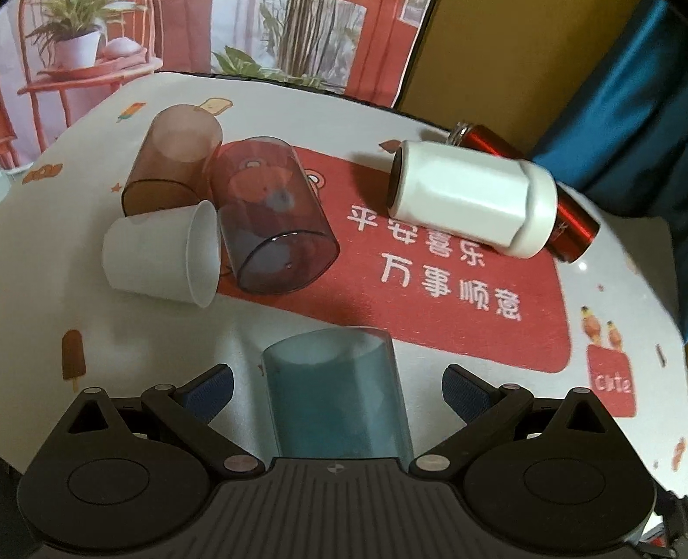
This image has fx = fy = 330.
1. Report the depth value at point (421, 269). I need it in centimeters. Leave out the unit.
25.9
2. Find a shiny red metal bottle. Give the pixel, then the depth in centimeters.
(576, 227), 27.6 cm
